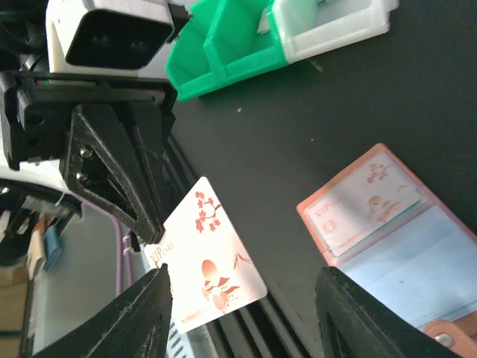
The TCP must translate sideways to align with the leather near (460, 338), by 13.5cm right.
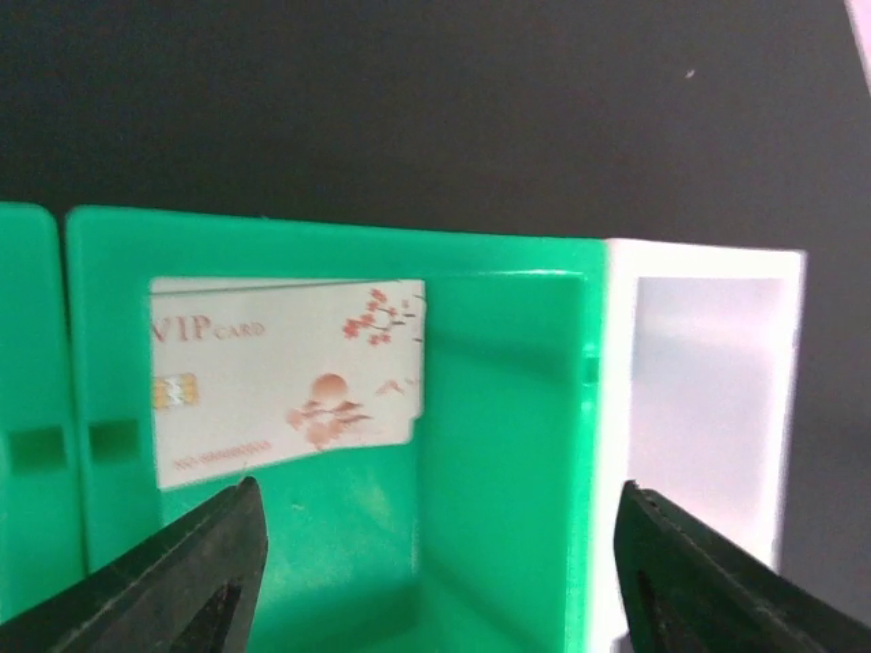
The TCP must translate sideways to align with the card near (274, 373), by 5.1cm left.
